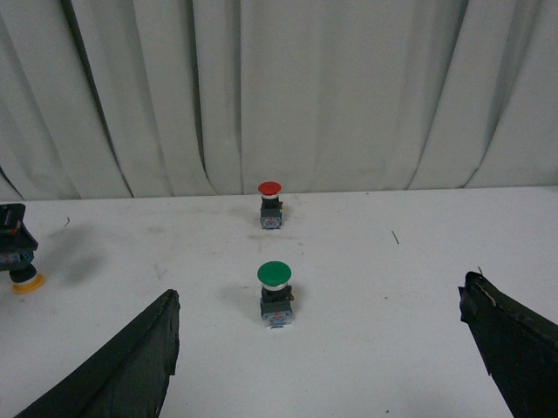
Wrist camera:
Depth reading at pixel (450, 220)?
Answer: Approx. 0.609 m
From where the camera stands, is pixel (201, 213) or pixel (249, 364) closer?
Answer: Pixel (249, 364)
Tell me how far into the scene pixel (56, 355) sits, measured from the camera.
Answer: Approx. 0.398 m
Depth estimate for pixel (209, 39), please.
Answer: Approx. 0.526 m
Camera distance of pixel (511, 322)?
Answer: Approx. 0.080 m
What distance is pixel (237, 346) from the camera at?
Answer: Approx. 0.400 m
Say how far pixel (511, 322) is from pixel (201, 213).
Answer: Approx. 0.612 m
